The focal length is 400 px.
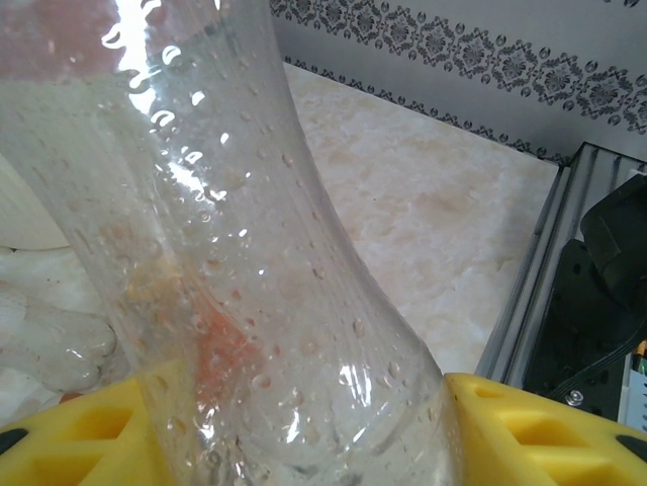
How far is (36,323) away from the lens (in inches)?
12.57

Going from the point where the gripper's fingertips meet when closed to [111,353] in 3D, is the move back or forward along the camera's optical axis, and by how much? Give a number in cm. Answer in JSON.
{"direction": "forward", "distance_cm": 20.2}

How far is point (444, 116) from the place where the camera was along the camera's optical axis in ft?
2.157

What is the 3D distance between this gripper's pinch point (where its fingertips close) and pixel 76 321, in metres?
0.274

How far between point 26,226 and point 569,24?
65.9 centimetres

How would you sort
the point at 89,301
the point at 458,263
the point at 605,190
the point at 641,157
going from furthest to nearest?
the point at 641,157, the point at 605,190, the point at 458,263, the point at 89,301

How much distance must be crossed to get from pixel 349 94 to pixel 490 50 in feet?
0.686

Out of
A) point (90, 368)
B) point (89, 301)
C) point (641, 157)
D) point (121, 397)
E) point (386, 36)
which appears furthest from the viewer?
point (386, 36)

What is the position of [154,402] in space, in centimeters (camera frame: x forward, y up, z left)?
(7.4, -2.9, 3.0)

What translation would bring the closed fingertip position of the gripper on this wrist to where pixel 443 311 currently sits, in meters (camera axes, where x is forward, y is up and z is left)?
(0.286, -0.028, -0.120)

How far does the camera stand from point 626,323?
31.9cm

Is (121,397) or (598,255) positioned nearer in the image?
(121,397)

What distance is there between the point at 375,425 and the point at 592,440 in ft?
0.114

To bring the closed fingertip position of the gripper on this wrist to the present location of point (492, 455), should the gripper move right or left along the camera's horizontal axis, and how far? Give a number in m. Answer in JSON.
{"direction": "right", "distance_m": 0.029}

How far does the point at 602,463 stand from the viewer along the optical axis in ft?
0.189

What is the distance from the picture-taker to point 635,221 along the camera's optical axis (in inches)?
10.91

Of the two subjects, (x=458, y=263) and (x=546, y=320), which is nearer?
(x=546, y=320)

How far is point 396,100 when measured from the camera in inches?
27.00

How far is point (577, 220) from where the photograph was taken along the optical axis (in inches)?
18.47

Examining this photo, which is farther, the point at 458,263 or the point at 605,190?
the point at 605,190

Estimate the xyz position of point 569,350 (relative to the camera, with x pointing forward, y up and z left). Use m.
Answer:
(0.352, -0.093, -0.226)

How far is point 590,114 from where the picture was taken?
538mm

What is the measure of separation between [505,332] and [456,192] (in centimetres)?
18.7

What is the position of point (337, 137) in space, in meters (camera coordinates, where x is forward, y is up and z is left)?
(0.548, 0.150, -0.028)

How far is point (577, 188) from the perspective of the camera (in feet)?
1.650

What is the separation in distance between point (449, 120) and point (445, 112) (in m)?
0.015

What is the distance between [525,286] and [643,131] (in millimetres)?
309
